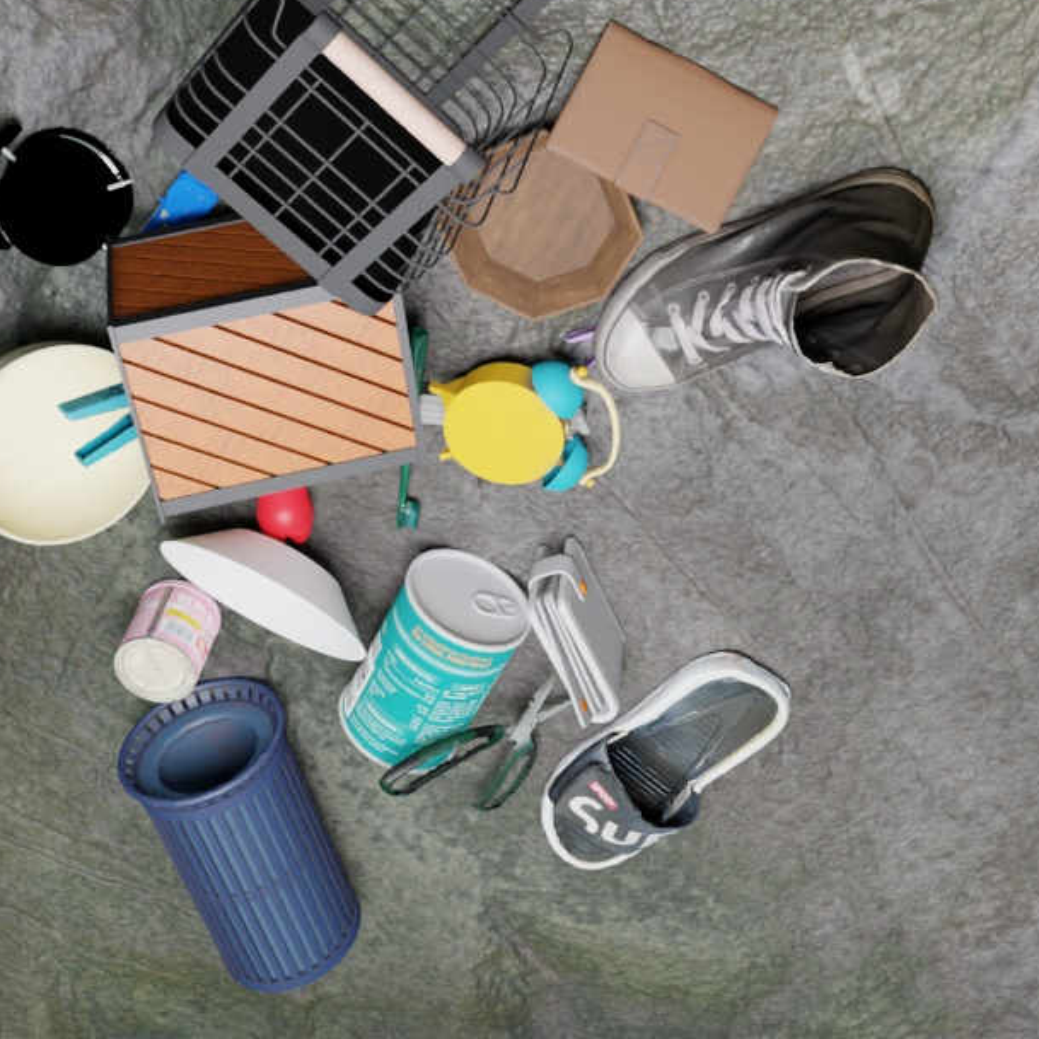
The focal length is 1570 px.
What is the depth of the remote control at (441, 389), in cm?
111.1
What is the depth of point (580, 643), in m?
1.125
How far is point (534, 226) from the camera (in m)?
1.006
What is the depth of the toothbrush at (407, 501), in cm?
111.0
